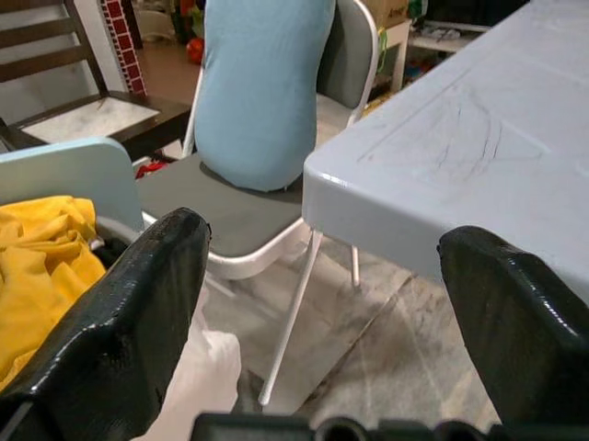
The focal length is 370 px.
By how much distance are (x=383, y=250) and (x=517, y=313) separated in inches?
6.28

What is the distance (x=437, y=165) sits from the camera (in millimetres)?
237

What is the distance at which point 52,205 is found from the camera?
42.6 centimetres

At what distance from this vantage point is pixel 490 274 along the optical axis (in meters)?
0.081

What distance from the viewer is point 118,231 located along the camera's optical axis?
41.8 centimetres

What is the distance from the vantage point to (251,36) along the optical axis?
0.712 meters

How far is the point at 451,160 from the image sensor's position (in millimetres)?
240

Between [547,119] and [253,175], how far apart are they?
0.554 metres

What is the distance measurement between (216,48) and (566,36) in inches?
23.89

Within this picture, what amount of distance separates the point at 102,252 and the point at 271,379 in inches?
21.69

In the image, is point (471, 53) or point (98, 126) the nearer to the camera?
point (471, 53)

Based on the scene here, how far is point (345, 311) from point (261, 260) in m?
0.469

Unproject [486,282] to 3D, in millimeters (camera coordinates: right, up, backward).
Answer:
(42, -14, -82)

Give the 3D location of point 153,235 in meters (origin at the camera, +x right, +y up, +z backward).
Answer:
(-0.031, -0.004, -0.082)

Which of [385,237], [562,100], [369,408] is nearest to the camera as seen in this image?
[385,237]

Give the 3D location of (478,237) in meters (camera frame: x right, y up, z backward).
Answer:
(0.044, -0.005, -0.091)

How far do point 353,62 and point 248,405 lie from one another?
76.5 centimetres

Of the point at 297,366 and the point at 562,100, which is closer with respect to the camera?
the point at 562,100

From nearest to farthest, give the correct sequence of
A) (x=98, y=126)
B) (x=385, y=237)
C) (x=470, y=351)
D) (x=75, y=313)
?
(x=75, y=313) → (x=470, y=351) → (x=385, y=237) → (x=98, y=126)

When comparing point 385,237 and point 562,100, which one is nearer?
point 385,237

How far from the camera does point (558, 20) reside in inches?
19.80

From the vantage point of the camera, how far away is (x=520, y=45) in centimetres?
42.8

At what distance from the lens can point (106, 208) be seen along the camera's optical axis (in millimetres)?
508
